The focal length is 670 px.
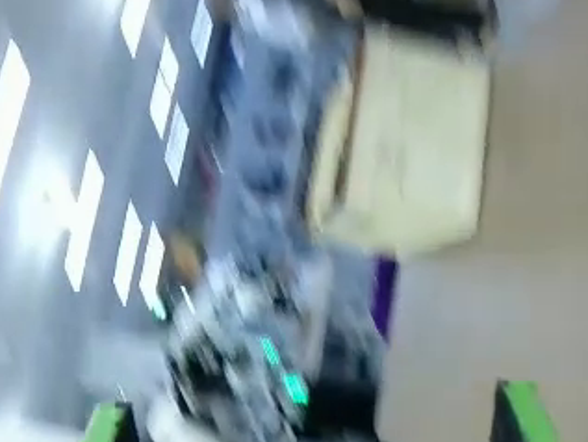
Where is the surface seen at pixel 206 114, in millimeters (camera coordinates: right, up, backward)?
(-709, 867, -5416)

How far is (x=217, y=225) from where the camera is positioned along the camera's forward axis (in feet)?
17.504

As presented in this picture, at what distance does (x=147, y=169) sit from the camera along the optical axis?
532.7 centimetres

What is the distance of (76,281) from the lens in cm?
438.2

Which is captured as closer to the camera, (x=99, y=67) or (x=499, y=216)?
(x=499, y=216)

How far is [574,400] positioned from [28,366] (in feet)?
12.643

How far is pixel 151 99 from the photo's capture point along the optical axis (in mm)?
5020

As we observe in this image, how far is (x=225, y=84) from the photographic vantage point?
5.471 meters

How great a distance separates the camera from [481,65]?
3.013 ft

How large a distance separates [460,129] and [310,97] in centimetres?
466.9

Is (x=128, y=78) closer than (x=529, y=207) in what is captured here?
No

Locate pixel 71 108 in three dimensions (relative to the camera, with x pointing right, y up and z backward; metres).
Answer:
(-1.278, 0.639, -3.697)

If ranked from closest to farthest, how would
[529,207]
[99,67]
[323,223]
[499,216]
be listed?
[529,207] < [499,216] < [323,223] < [99,67]

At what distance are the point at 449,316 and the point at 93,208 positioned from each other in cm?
380.2

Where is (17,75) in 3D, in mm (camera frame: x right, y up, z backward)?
(-1312, 684, -2969)

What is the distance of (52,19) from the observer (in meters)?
3.187

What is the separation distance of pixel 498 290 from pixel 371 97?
0.306 meters

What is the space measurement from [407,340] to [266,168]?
4.372 metres

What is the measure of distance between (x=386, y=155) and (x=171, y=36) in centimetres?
468.0

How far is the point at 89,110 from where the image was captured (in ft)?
13.054

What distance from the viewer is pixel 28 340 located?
3789mm

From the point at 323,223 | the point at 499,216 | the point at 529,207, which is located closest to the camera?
the point at 529,207

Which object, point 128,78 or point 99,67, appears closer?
point 99,67
